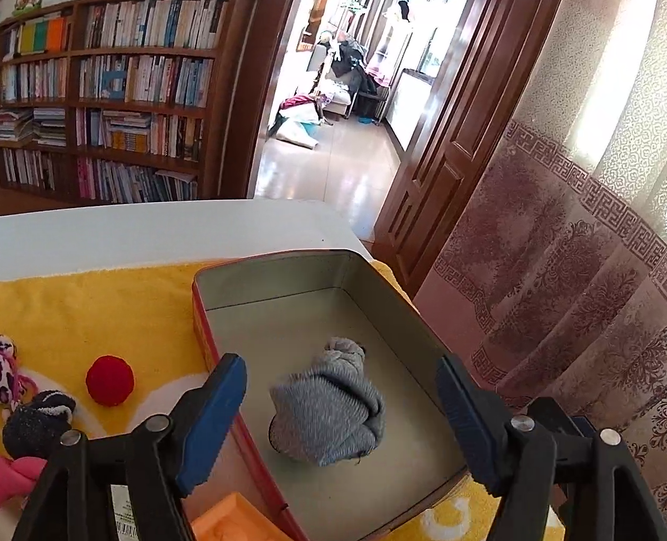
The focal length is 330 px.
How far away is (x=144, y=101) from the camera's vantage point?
3.609 feet

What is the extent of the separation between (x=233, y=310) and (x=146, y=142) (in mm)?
1341

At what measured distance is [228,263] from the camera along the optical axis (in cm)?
28.6

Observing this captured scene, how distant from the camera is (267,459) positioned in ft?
0.682

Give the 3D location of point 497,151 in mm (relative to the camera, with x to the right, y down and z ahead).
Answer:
(379, -278, 651)

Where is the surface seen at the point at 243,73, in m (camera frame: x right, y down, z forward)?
(-0.396, -0.854, 1.188)

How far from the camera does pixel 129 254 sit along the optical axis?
1.101ft

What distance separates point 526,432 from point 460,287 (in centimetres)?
80.0

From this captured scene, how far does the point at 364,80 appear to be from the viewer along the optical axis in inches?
151.78

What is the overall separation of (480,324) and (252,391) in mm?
692

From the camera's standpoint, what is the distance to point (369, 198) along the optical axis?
2.340 meters

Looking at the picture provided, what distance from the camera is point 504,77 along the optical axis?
0.775m

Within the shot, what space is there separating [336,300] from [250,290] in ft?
0.320

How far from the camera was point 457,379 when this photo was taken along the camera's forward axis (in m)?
0.095

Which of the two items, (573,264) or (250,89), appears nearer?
(573,264)

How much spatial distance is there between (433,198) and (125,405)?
1167 mm

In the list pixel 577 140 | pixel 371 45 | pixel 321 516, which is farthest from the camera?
pixel 371 45

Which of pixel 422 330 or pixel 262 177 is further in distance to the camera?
pixel 262 177

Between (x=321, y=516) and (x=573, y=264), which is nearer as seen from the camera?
(x=321, y=516)

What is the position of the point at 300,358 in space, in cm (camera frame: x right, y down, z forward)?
(-3.1, 8.1, 28.9)

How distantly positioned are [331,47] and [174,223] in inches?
148.88

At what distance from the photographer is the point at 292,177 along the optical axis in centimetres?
225.6

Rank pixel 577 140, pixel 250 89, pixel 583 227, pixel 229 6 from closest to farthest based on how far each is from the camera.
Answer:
pixel 583 227
pixel 577 140
pixel 229 6
pixel 250 89
